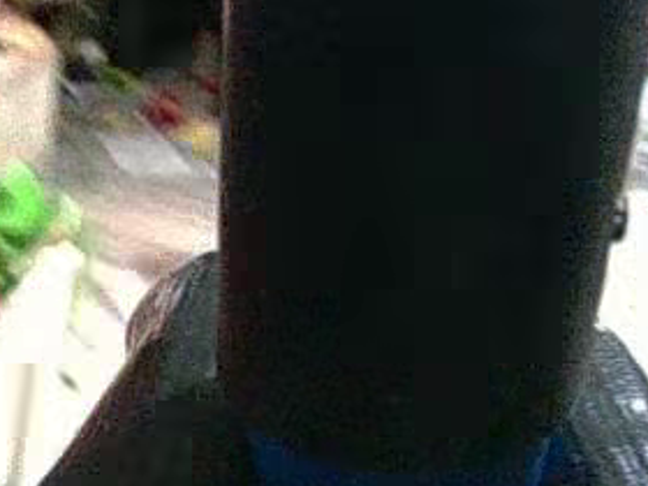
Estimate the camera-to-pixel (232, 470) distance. 5.9 cm.
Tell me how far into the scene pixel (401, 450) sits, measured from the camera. 6.3 cm.
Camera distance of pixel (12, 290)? 93.9 cm.
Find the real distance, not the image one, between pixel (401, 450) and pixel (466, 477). 0.5 cm.
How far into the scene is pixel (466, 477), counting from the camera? 6.4 cm.
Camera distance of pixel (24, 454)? 113.1 cm.
